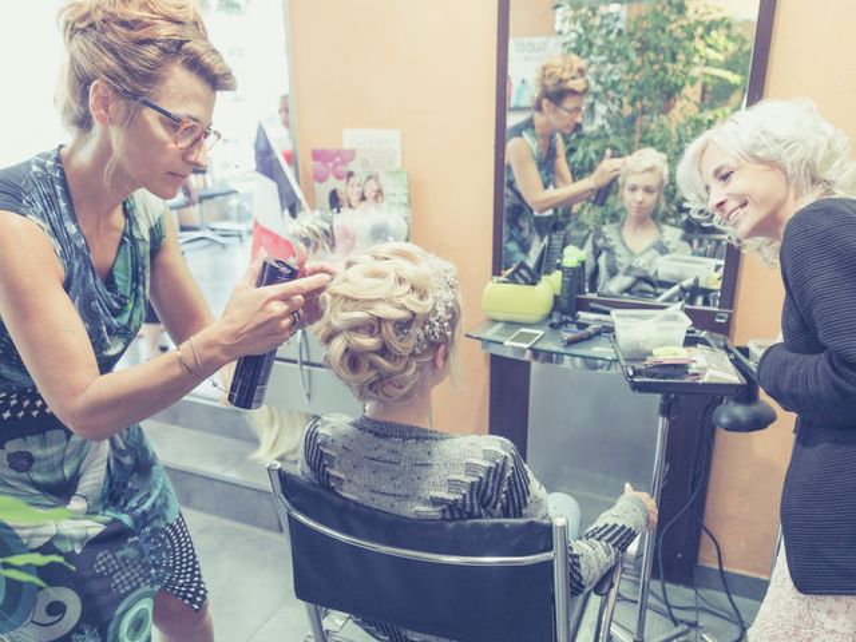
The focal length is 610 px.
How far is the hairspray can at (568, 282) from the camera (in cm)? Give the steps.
Opposite edges: (573, 246), (566, 318)
True span ~ 20.5 cm
Span in the image = sqrt((573 - 566)**2 + (318 - 246)**2) = 72 px
Depth = focal length * true span / span in the image = 610 * 20.5 / 72 = 173.7 cm
